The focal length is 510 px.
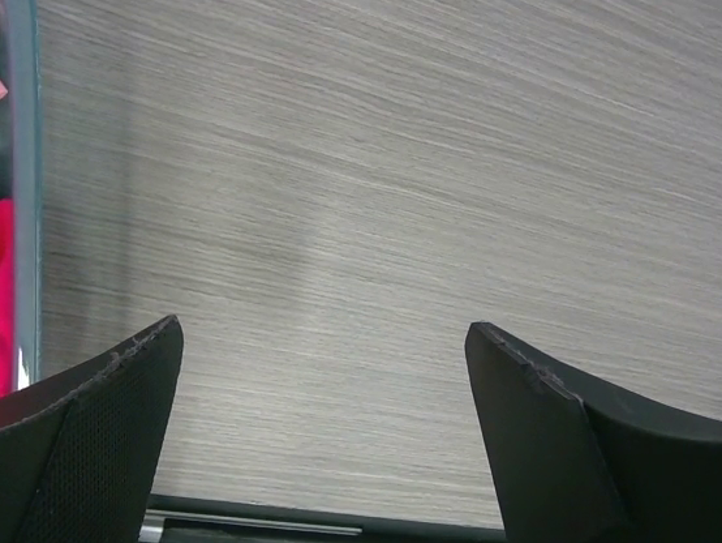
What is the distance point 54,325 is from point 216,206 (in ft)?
0.381

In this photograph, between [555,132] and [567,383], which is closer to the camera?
[567,383]

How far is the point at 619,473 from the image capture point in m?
0.074

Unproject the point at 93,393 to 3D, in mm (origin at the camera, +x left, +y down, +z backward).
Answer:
(49, 22, -92)

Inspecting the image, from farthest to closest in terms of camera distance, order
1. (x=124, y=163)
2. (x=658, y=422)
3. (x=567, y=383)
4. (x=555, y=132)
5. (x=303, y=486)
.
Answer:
(x=555, y=132)
(x=303, y=486)
(x=124, y=163)
(x=567, y=383)
(x=658, y=422)

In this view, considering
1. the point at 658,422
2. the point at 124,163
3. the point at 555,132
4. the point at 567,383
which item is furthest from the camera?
the point at 555,132

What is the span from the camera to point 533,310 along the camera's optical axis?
37.9cm

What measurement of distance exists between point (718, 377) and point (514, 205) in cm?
24.5

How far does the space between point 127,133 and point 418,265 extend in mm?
200

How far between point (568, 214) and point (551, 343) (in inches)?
3.79

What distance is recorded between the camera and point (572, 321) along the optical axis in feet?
1.279

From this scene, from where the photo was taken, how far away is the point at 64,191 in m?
0.283

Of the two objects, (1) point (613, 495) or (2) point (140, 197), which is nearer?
(1) point (613, 495)

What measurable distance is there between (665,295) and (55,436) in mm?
443

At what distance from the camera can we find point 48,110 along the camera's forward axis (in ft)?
0.908

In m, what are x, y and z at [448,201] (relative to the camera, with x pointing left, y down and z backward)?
(-0.060, -0.048, -0.352)

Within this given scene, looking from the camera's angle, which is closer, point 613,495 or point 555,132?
point 613,495

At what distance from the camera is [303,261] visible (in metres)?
0.326

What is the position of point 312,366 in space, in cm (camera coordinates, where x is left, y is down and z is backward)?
(3.2, 6.2, -33.4)

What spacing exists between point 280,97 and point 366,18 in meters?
0.076

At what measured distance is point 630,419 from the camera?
77mm

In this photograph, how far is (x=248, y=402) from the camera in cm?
32.4

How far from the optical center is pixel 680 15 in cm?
39.4
